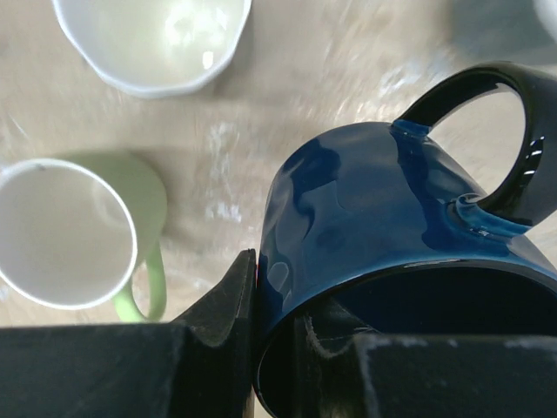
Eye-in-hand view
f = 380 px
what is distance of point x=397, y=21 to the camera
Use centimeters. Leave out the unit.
26.0
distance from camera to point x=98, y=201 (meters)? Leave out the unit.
0.277
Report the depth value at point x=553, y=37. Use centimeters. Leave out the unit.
26.4
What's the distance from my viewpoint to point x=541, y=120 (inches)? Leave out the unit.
3.1
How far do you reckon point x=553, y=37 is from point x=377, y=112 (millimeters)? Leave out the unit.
131
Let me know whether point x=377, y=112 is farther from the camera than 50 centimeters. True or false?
False
